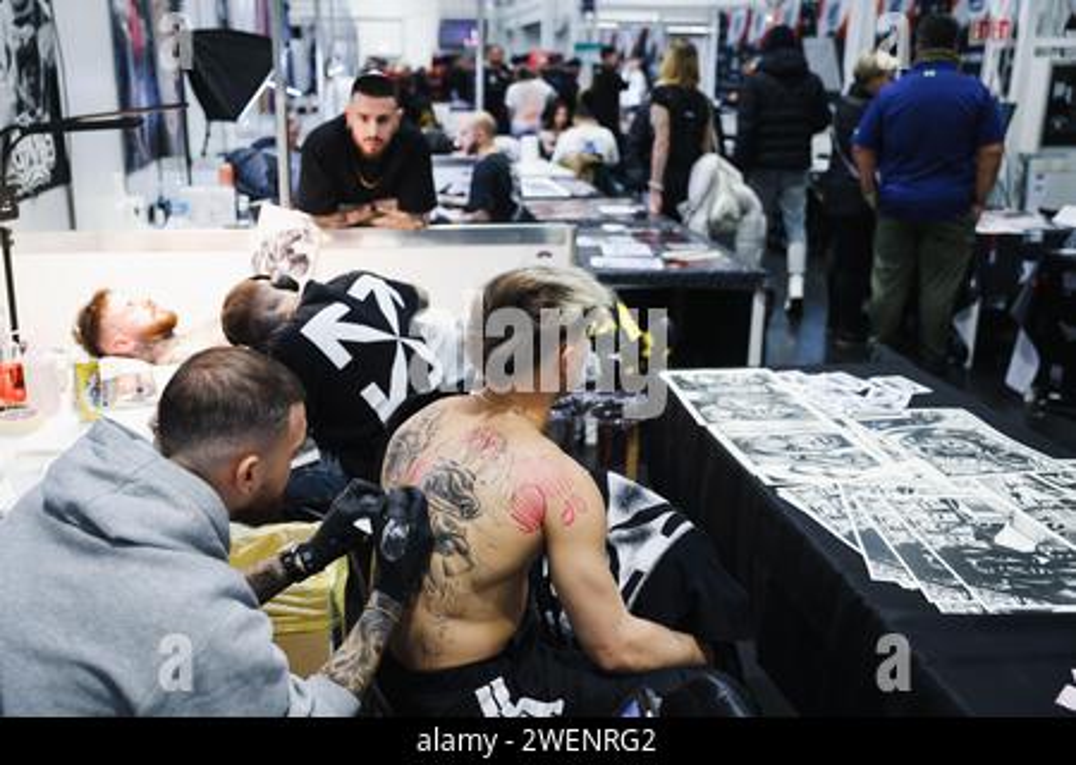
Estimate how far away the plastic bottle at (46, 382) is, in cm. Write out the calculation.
Edges: (46, 349), (46, 417)
True span ≈ 15.8 cm
Span in pixels = 417 - 349 = 68 px
Focal length ≈ 1010 px
Depth = focal length * true span / span in pixels = 1010 * 15.8 / 68 = 234.7 cm
